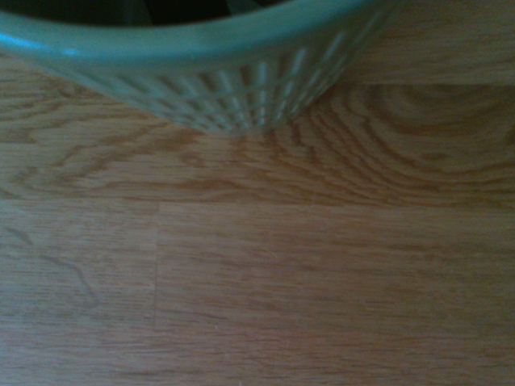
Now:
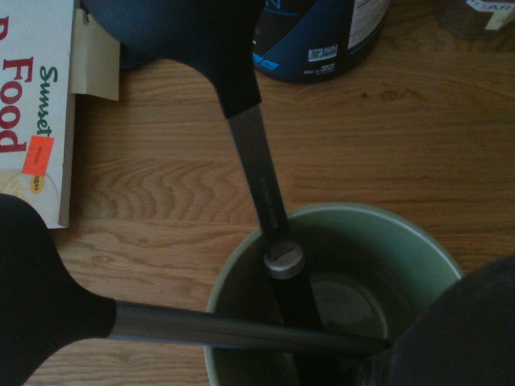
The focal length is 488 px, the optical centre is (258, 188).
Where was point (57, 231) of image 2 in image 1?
out of view
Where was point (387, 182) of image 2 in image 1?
out of view
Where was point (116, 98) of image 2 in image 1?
out of view
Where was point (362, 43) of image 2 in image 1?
out of view
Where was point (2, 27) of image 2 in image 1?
out of view
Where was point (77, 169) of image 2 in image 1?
out of view
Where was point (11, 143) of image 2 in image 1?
out of view
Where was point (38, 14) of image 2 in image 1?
out of view
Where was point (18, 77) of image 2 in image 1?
out of view
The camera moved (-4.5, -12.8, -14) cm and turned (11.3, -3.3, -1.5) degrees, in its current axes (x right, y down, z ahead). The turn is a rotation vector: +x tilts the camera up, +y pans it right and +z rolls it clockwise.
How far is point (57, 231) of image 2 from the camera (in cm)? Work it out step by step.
Same point in image 1: out of view, so can't triangulate
Depth by eye ≈ 39.1 cm
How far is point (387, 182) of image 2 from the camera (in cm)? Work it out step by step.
Same point in image 1: out of view, so can't triangulate
Depth by eye ≈ 38.1 cm
